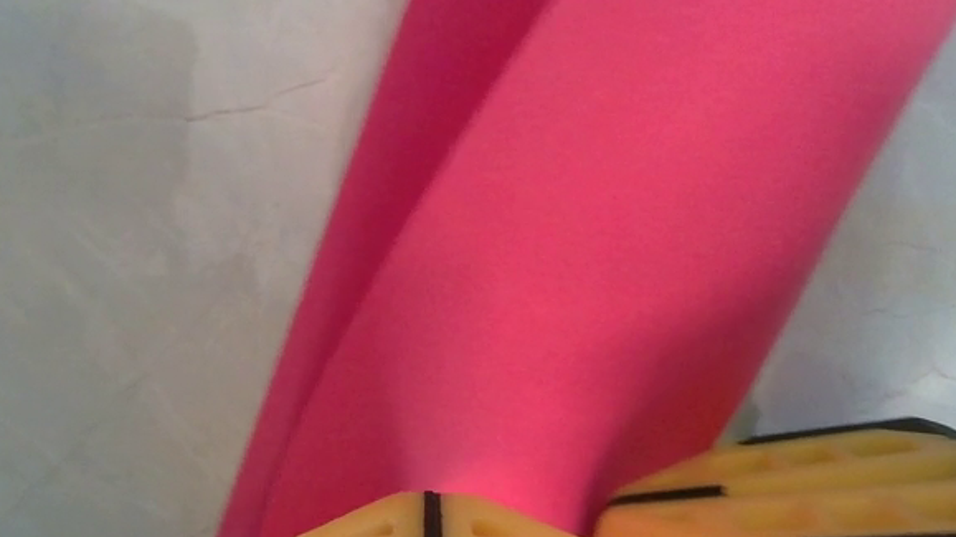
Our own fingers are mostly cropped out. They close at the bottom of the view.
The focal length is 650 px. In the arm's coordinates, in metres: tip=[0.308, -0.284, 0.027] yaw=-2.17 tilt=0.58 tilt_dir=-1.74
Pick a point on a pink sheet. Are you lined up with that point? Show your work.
Pink sheet: pixel (641, 95)
Spot straight below the gripper: (406, 501)
Gap right in the image ≈ 0.040 m
Gap up in the image ≈ 0.061 m
Image right, in the arm's axes = (cos(yaw), sin(yaw)) = (cos(-2.17), sin(-2.17)) = (-0.564, -0.826)
Image up, in the arm's axes = (-sin(yaw), cos(yaw)) = (0.826, -0.564)
Move = gap right · image right + gap up · image up = 0.040 · (-0.564, -0.826) + 0.061 · (0.826, -0.564) = (0.028, -0.067) m
Goal = tip + move = (0.308, -0.284) + (0.028, -0.067) = (0.336, -0.351) m
Length of the move = √(0.028² + (-0.067)²) = 0.073 m
Lined up (within 0.02 m)? 0.073 ≥ 0.02, so no
